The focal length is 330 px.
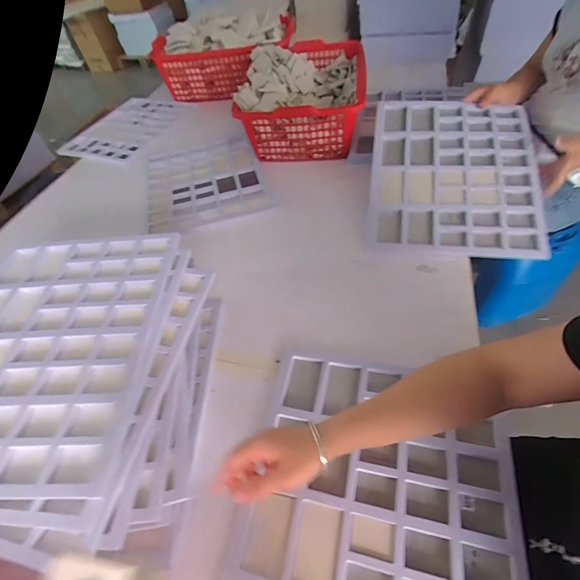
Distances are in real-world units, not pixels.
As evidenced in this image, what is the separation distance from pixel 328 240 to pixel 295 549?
1.751ft

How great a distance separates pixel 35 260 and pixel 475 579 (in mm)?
842

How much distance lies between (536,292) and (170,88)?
1502 mm

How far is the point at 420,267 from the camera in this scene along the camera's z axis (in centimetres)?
67.8

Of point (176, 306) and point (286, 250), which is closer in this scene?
point (176, 306)

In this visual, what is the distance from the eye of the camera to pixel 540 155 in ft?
2.403

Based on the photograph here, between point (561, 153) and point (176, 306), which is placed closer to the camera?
point (176, 306)

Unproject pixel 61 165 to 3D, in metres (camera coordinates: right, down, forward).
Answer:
(-1.618, -0.882, 2.311)

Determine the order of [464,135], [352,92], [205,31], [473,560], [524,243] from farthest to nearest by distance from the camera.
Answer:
[205,31] > [352,92] > [464,135] > [524,243] > [473,560]

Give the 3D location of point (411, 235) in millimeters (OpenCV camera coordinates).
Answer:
(260, -116, 701)

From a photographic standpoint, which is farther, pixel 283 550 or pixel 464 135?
pixel 464 135

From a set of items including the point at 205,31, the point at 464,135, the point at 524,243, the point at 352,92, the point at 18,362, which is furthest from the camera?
the point at 205,31

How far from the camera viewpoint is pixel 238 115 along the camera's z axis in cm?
83.2

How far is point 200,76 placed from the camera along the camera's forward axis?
1161 millimetres

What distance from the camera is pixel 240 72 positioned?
1.121 m

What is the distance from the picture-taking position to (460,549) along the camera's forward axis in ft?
1.299

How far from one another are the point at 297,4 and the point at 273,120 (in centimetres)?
80.5

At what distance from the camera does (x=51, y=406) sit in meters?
0.425

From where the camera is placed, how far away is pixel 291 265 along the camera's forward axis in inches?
29.21

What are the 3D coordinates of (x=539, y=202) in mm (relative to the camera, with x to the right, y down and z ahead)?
(513, -179, 671)

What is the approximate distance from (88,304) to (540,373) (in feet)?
2.010

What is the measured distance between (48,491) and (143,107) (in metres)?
1.315

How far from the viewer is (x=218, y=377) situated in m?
0.583
